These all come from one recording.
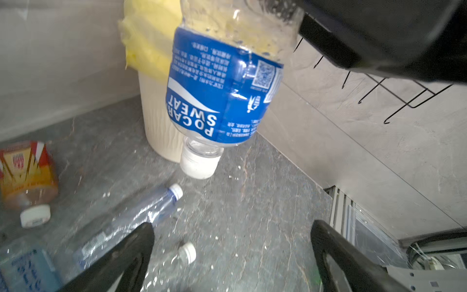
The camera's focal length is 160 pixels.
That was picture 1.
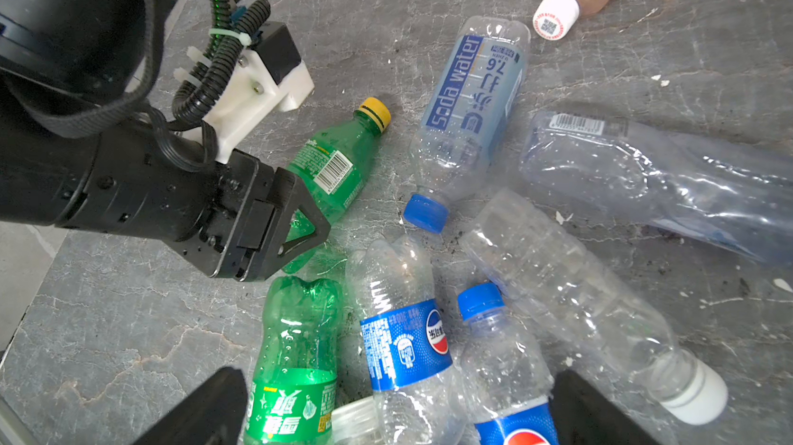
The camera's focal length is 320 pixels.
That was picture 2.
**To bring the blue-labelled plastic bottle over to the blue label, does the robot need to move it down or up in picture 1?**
Down

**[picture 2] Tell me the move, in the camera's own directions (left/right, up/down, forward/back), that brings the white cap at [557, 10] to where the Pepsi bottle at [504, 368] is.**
Left 61 millimetres, down 231 millimetres, back 58 millimetres

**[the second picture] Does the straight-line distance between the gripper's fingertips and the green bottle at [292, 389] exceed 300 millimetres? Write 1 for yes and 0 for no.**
0

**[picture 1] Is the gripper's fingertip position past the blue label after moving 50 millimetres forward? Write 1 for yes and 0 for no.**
1

